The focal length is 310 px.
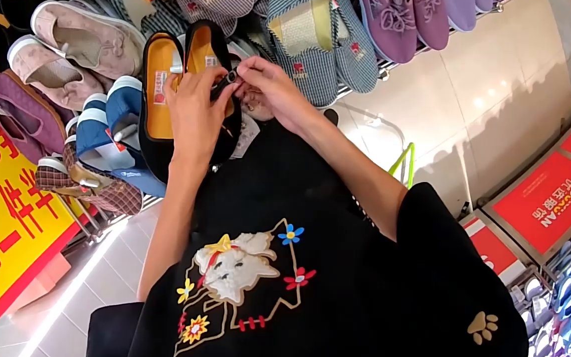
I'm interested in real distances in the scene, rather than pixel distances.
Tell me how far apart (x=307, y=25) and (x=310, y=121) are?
185mm

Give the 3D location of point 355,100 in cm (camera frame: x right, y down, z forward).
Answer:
(36.4, -38.9, 150.2)

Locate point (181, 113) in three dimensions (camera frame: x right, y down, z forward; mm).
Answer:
(-133, -84, 375)

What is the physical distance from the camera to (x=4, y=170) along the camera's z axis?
1.541ft

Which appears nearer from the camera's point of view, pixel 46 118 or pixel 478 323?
pixel 478 323

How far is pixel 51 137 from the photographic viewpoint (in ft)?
1.603

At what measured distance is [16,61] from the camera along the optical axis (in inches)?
11.60

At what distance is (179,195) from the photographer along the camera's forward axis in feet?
1.284

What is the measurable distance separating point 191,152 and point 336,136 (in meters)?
0.201

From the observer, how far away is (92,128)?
424 millimetres

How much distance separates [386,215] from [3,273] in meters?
0.669

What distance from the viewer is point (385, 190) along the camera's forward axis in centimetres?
42.8

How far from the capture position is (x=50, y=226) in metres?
0.547

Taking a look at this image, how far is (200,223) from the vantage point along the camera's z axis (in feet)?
1.445

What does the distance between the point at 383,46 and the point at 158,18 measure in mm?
435

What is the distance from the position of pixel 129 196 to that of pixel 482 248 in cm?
167.8

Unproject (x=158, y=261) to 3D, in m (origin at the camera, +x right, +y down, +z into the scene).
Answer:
(-0.173, 0.119, 0.392)

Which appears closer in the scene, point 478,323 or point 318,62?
point 478,323

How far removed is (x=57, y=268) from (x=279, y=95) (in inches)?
23.21

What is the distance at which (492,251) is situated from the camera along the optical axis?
4.388 ft
